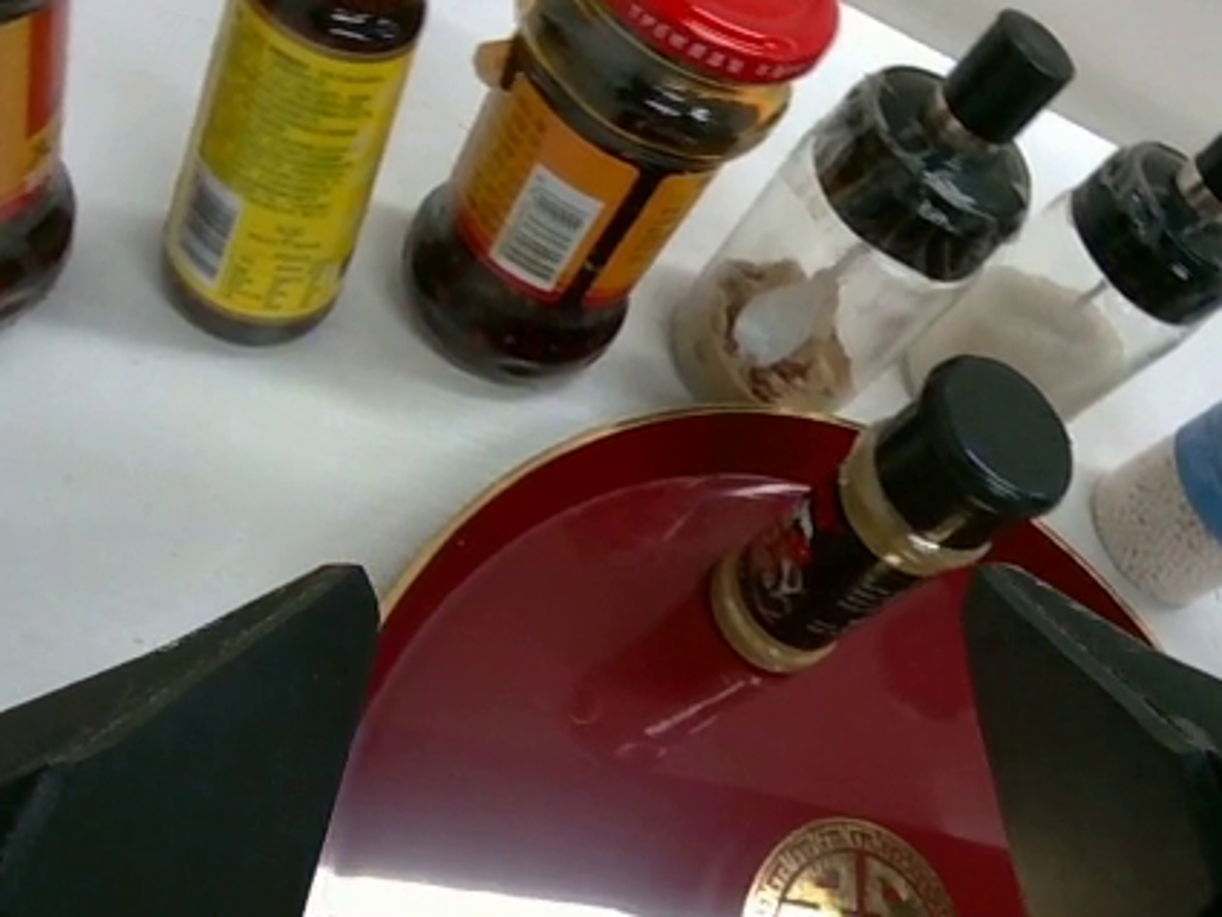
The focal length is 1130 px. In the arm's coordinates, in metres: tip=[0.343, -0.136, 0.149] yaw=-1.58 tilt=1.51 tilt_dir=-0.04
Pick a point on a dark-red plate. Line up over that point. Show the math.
Dark-red plate: pixel (647, 889)
Spot straight below the gripper: (379, 847)
Error right in the picture ≈ 0.066 m
Error up in the picture ≈ 0.000 m
Picture right, in the arm's axes = (cos(yaw), sin(yaw)) = (cos(-1.58), sin(-1.58)) = (-0.009, -1.000)
Picture up, in the arm's axes = (-sin(yaw), cos(yaw)) = (1.000, -0.009)
Move = error right × picture right + error up × picture up = 0.066 × (-0.009, -1.000) + 0.000 × (1.000, -0.009) = (-0.001, -0.066) m
New position = tip + move = (0.343, -0.136) + (-0.001, -0.066) = (0.342, -0.202) m
Length of the move = √((-0.001)² + (-0.066)²) = 0.066 m
Lined up to begin with (within 0.02 m)? 0.066 ≥ 0.02, so no
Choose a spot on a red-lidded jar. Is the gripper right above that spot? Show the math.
Red-lidded jar: pixel (678, 1)
Spot straight below the gripper: (379, 847)
Error right in the picture ≈ -0.002 m
Error up in the picture ≈ 0.129 m
Picture right, in the arm's axes = (cos(yaw), sin(yaw)) = (cos(-1.58), sin(-1.58)) = (-0.009, -1.000)
Picture up, in the arm's axes = (-sin(yaw), cos(yaw)) = (1.000, -0.009)
Move = error right × picture right + error up × picture up = -0.002 × (-0.009, -1.000) + 0.129 × (1.000, -0.009) = (0.129, 0.001) m
New position = tip + move = (0.343, -0.136) + (0.129, 0.001) = (0.472, -0.135) m
Length of the move = √(0.129² + 0.001²) = 0.129 m
Lined up (within 0.02 m)? 0.129 ≥ 0.02, so no
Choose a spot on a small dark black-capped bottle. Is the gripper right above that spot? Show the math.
Small dark black-capped bottle: pixel (972, 462)
Spot straight below the gripper: (379, 847)
Error right in the picture ≈ 0.084 m
Error up in the picture ≈ 0.065 m
Picture right, in the arm's axes = (cos(yaw), sin(yaw)) = (cos(-1.58), sin(-1.58)) = (-0.009, -1.000)
Picture up, in the arm's axes = (-sin(yaw), cos(yaw)) = (1.000, -0.009)
Move = error right × picture right + error up × picture up = 0.084 × (-0.009, -1.000) + 0.065 × (1.000, -0.009) = (0.064, -0.085) m
New position = tip + move = (0.343, -0.136) + (0.064, -0.085) = (0.407, -0.221) m
Length of the move = √(0.064² + (-0.085)²) = 0.106 m
Lined up (within 0.02 m)? 0.106 ≥ 0.02, so no
